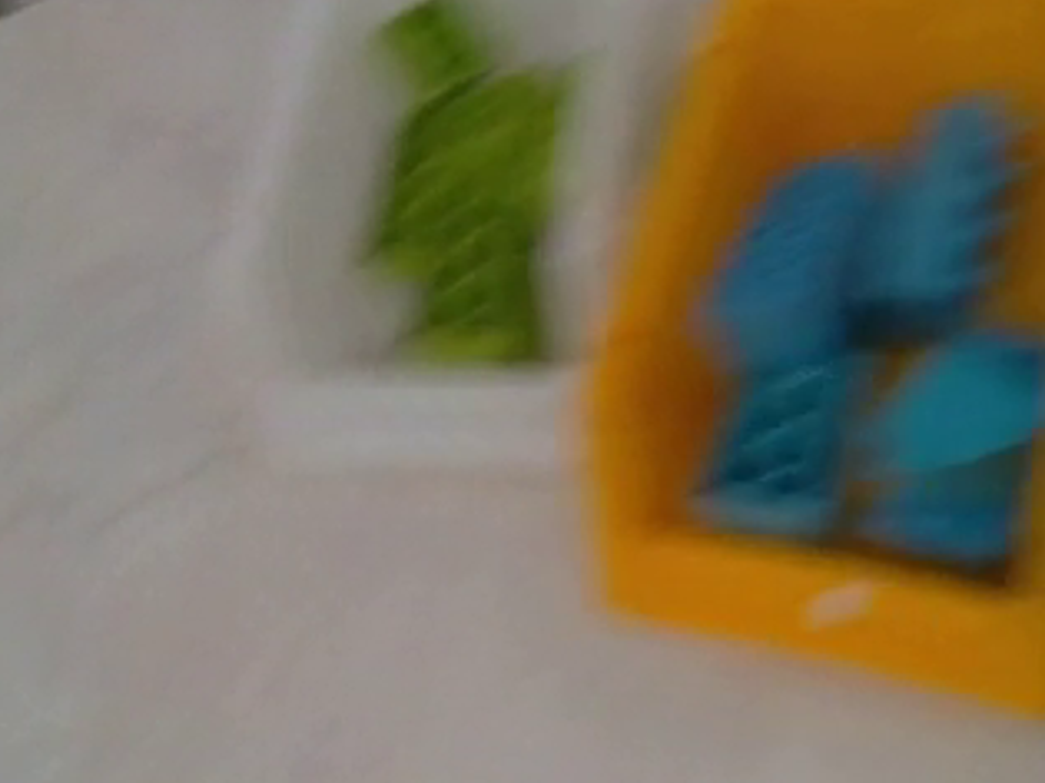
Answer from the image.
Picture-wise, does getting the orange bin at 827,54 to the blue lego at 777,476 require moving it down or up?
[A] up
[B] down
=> B
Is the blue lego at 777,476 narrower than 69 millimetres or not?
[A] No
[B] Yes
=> B
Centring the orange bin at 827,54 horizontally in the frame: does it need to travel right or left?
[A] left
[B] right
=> A
